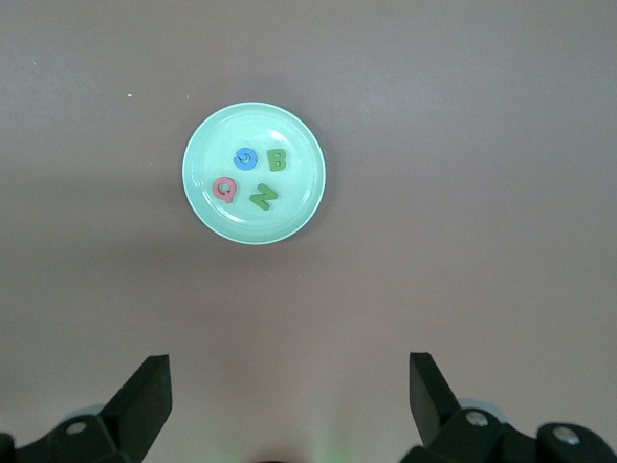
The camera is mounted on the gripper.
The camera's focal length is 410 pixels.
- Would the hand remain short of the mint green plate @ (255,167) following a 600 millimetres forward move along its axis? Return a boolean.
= false
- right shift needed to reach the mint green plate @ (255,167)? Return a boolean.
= false
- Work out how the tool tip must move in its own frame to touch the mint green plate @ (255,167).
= left 73 millimetres, up 77 millimetres and forward 430 millimetres
